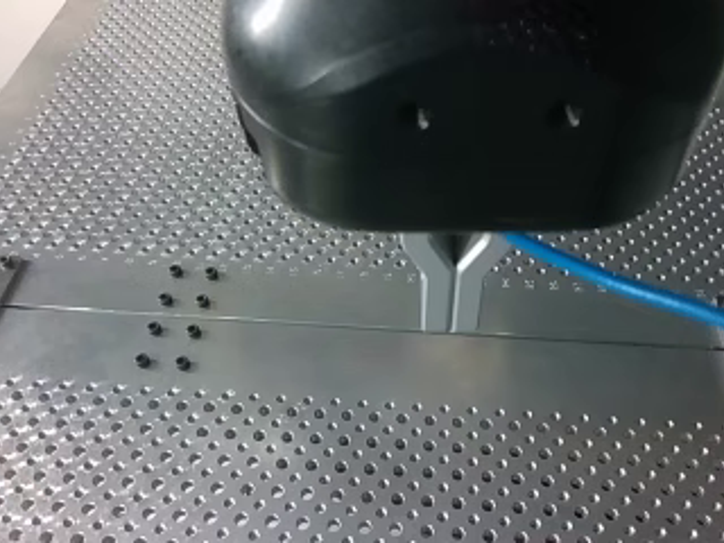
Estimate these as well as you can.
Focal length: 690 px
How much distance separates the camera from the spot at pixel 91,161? 69cm
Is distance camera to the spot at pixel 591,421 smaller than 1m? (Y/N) Y
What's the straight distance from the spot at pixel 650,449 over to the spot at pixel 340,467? 22cm
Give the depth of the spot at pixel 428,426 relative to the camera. 48cm
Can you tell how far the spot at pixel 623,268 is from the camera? 58cm
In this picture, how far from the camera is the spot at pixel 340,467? 47cm
